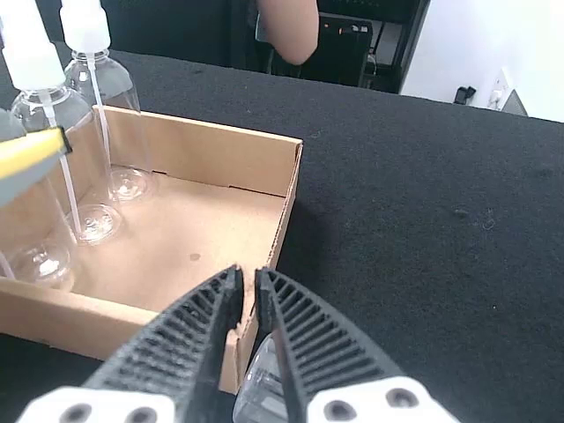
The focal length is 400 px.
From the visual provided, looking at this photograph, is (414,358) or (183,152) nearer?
(414,358)

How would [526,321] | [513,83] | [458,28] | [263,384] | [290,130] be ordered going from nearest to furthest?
1. [263,384]
2. [526,321]
3. [290,130]
4. [513,83]
5. [458,28]

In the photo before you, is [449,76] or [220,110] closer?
[220,110]

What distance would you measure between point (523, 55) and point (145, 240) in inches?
41.16

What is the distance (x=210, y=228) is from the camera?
268mm

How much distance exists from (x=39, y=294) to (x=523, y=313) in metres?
0.255

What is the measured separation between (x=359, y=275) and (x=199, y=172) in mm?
136

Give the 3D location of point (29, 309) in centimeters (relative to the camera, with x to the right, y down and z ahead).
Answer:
(-11.3, 4.7, 18.4)

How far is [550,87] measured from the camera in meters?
0.814

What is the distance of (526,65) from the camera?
0.934 m

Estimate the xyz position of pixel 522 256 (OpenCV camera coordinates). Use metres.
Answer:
(0.161, 0.032, 0.263)

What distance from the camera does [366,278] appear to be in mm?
244

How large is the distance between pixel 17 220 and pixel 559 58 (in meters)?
0.959

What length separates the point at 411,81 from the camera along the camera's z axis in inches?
55.52

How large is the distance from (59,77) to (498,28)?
1.257 meters

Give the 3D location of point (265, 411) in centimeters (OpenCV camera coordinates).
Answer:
(-0.5, 9.2, 18.1)

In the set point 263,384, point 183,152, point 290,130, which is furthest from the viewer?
point 290,130

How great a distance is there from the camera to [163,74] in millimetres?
415

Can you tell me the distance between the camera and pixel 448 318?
0.228 meters

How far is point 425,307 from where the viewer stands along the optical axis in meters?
0.232

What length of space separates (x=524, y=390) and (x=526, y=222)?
12.9 centimetres

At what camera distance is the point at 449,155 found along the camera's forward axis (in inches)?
13.29

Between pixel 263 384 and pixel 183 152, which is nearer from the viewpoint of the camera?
pixel 263 384
